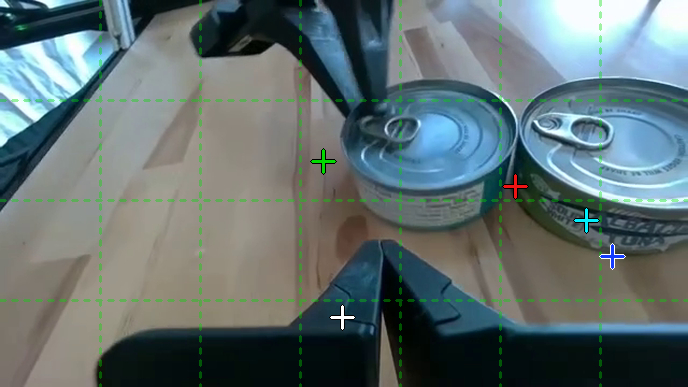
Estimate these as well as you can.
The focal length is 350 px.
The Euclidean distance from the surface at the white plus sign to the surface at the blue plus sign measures 14.5 cm.
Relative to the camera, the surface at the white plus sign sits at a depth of 6.1 cm.
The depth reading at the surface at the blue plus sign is 15.0 cm.
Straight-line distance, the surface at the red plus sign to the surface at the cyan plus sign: 3.7 cm.
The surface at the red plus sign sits 17.6 cm from the camera.
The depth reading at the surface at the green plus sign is 22.3 cm.
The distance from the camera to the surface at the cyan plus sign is 14.5 cm.
